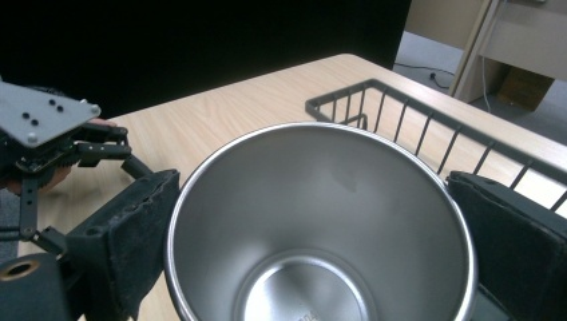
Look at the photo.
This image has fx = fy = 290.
> Is pixel (108, 27) further away from the camera than pixel (523, 138)?
Yes
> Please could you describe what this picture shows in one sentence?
A shiny metal cup or bowl sits between the dark jaws of a gripper above a light wooden table, with a black wire basket behind it and part of another mechanical device on the left.
> Is pixel (230, 43) at a shallower depth than the shiny steel cup at (321, 226)?
No
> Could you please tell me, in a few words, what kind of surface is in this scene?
A light wood-look tabletop
> Pixel (436, 284) is how far from the shiny steel cup at (321, 226)?
4.4 cm
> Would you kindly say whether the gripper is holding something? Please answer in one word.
Yes
